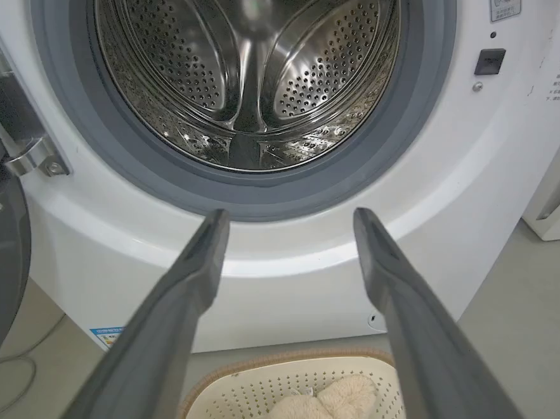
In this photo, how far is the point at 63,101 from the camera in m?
0.268

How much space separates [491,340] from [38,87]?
73.4 cm

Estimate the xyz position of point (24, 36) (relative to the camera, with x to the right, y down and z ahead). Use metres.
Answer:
(-0.197, -0.133, 0.236)

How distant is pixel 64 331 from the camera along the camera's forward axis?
638 mm

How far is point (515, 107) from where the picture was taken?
272mm

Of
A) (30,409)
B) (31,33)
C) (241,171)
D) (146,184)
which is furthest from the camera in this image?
(30,409)

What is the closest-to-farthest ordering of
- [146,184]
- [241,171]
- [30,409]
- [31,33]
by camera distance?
[31,33]
[146,184]
[241,171]
[30,409]

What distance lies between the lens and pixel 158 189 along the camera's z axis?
1.097 ft

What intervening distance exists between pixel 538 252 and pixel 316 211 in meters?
0.641

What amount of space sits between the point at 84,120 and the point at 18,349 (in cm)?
59.4

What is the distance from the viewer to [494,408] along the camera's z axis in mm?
48

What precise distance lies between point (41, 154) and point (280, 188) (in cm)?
24.0

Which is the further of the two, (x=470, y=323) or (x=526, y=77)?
(x=470, y=323)

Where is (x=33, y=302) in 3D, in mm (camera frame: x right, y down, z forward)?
(-533, 201, 690)

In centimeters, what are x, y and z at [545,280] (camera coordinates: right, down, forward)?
(56.4, 15.3, 62.4)

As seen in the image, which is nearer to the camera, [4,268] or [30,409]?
[4,268]

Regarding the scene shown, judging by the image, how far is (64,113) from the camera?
27.8 cm

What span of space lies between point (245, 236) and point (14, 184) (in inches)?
8.90

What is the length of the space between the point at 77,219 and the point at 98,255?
51mm

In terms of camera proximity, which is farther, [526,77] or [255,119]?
[255,119]

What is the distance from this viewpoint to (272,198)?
37.0 centimetres

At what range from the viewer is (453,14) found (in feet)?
0.755

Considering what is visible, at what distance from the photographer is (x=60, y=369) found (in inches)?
23.05
